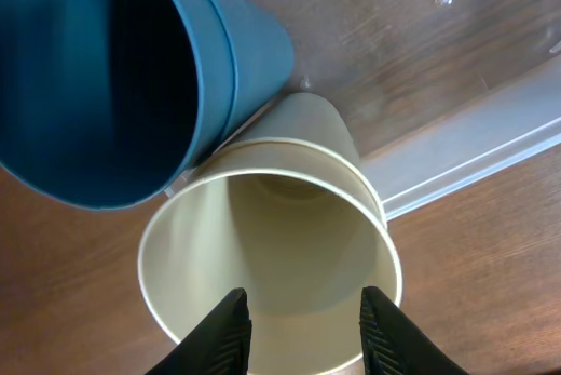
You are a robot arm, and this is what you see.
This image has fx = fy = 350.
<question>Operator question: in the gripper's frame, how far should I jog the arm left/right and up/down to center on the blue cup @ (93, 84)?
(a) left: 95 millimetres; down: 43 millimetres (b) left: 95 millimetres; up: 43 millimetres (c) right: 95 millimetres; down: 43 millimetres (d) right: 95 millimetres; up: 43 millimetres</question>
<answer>b</answer>
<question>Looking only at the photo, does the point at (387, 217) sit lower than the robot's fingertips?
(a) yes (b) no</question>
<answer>b</answer>
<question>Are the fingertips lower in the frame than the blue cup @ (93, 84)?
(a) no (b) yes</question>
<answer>b</answer>
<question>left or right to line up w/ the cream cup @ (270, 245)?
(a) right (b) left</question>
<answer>b</answer>
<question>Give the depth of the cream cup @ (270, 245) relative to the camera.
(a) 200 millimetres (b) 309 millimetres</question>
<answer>a</answer>
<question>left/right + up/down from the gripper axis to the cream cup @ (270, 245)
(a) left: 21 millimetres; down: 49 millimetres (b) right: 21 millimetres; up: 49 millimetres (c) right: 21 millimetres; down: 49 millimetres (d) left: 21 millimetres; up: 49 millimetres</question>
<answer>a</answer>
